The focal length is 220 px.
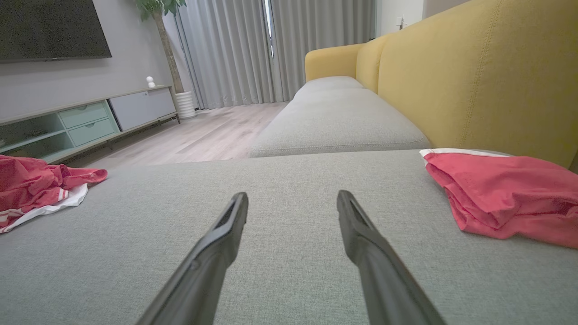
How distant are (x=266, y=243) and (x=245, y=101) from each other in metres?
3.87

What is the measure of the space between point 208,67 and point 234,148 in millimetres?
2579

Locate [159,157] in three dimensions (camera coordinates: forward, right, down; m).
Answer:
(1.819, -1.071, -0.191)

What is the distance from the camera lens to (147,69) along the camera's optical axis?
2.86 m

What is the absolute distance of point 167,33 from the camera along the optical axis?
3.19 metres

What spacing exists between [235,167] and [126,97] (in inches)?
95.00

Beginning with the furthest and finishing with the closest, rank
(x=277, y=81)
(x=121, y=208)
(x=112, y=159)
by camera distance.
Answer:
1. (x=277, y=81)
2. (x=112, y=159)
3. (x=121, y=208)

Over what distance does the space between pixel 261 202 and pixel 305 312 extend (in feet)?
0.53

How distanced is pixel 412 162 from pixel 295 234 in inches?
10.44

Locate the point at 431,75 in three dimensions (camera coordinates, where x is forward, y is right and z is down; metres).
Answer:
(0.670, 0.434, -0.323)

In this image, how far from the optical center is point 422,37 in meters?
0.76

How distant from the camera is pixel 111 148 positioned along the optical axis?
7.180 ft

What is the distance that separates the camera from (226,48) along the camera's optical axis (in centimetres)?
345.3

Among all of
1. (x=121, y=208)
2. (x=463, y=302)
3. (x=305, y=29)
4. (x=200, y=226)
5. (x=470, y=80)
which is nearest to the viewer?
(x=463, y=302)

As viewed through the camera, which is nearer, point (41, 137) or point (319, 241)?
point (319, 241)

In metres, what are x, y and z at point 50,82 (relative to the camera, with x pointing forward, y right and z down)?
(1.829, -2.085, -0.859)

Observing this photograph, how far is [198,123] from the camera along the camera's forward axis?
2.85 meters

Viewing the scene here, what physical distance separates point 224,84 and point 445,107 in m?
3.73

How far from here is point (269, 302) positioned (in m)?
0.20

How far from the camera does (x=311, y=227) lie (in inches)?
10.39

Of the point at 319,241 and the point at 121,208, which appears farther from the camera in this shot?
the point at 121,208

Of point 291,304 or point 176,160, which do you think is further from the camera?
point 176,160

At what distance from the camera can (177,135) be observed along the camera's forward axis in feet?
7.87
